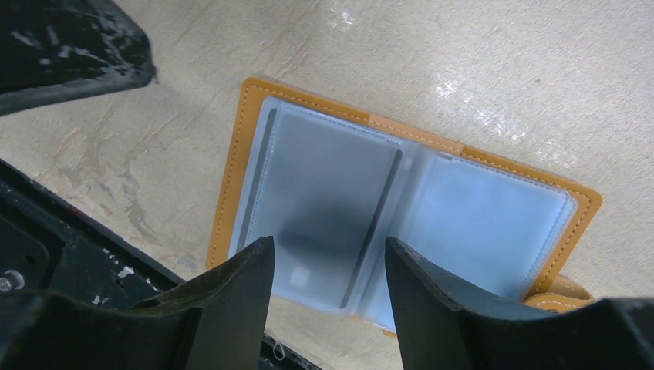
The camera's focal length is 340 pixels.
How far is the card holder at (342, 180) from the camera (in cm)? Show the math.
Actual span ~ 15.9 cm
Edge pixels: (225, 173), (553, 278)
Span in the image = sqrt((553 - 225)**2 + (278 - 173)**2) = 344 px
Distance from the camera = focal length * actual span / span in the image = 340 * 15.9 / 344 = 15.7 cm
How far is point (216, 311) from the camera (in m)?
0.073
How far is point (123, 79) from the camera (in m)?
0.075
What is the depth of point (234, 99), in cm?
15.7
